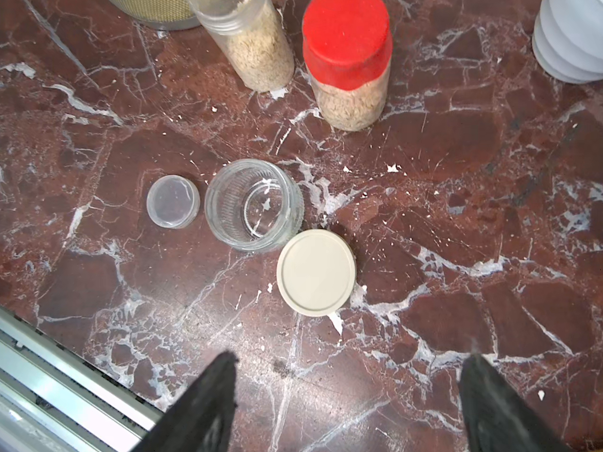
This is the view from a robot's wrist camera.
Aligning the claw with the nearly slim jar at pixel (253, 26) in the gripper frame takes 82 millimeters to the left and 78 millimeters up.
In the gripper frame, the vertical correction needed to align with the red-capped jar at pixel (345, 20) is 83 millimeters up.
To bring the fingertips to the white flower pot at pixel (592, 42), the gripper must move 206 millimeters to the right, 67 millimeters up and 231 millimeters forward.
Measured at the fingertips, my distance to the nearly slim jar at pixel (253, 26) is 266 millimeters.
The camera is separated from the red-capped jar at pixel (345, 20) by 237 millimeters.
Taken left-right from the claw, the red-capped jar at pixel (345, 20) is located 3 millimeters to the left.
